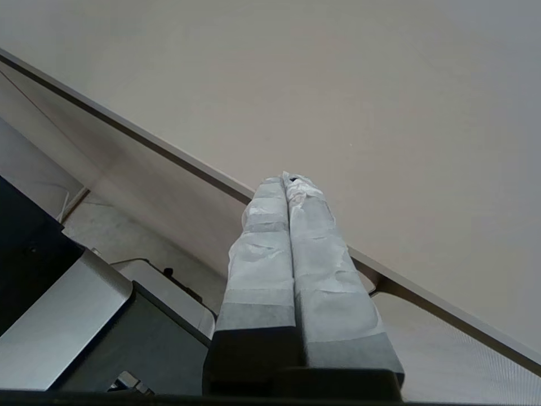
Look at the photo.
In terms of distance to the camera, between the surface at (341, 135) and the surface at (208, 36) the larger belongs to the surface at (208, 36).
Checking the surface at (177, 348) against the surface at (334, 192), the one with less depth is the surface at (334, 192).
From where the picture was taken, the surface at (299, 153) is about 21.4 cm away.
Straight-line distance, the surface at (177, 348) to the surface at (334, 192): 16.5 cm.
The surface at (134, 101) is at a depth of 23.4 cm.
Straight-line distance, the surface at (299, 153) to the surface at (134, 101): 11.4 cm.
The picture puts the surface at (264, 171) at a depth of 21.1 cm.
